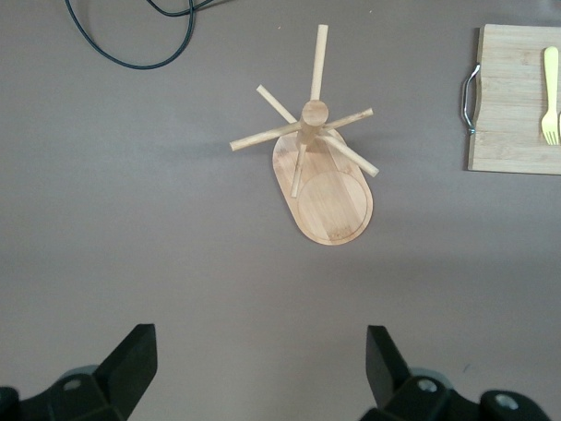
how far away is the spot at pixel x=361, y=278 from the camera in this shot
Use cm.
~63.3 cm.

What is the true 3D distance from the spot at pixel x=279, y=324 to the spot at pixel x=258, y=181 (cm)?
~25.8 cm.

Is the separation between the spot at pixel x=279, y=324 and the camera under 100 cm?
Yes.

